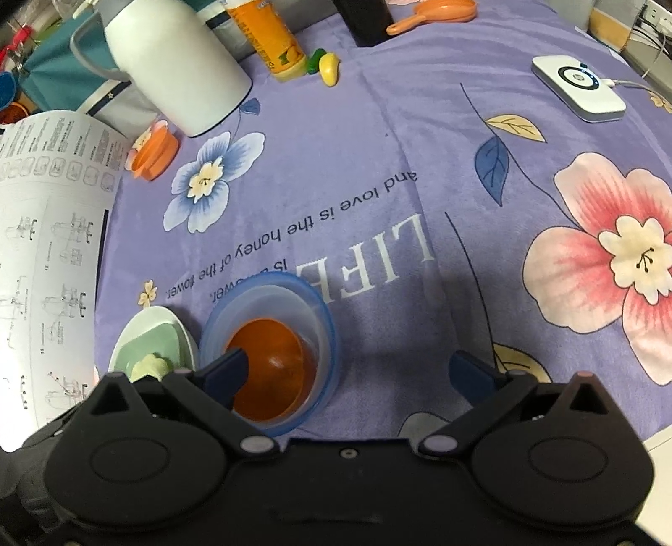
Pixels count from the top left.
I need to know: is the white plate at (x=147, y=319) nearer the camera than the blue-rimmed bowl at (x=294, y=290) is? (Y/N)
N.
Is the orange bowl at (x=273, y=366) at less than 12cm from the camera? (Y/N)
N.
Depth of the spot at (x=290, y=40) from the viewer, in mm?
320mm from the camera.
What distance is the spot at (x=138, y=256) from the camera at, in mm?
Maybe 361mm.
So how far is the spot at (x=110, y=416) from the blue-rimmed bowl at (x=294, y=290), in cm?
11.4cm or so.
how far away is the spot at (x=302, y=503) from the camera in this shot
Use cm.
The spot at (x=302, y=503) sits about 4.1cm away.
